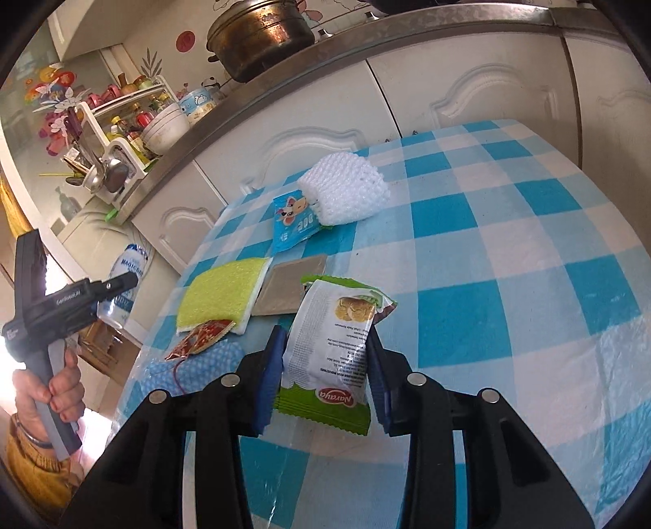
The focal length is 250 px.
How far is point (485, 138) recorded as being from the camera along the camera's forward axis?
0.873ft

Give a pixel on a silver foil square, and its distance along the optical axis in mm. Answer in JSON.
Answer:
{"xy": [293, 289], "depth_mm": 211}

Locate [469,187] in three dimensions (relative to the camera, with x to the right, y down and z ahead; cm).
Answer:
(14.2, -8.2, 21.2)

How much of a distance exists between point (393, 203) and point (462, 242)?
0.312 ft

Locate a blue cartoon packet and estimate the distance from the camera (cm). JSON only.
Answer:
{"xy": [294, 221], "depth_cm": 28.7}

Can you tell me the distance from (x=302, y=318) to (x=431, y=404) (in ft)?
0.223

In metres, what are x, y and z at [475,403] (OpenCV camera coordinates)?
(0.048, 0.044, 0.062)

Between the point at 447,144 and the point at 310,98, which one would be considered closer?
the point at 447,144

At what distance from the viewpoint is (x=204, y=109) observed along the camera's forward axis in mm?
545

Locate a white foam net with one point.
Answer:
[344,191]

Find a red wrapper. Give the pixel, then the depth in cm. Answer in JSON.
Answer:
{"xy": [202, 337], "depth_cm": 18.5}

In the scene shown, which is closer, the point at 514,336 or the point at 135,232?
the point at 514,336

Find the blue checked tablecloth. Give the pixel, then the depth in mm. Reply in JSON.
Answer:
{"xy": [508, 265], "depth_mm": 140}

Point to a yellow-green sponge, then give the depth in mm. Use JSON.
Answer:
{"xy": [221, 293], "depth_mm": 238}

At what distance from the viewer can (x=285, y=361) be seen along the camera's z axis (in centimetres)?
10.4

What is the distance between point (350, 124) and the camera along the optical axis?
387 mm

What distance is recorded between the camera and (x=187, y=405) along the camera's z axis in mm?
66

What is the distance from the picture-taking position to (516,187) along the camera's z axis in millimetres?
181

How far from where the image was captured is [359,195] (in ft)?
0.692

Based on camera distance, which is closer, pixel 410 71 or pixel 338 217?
pixel 338 217

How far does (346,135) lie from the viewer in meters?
0.404

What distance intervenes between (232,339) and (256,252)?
129 mm

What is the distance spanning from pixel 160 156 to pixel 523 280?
753mm
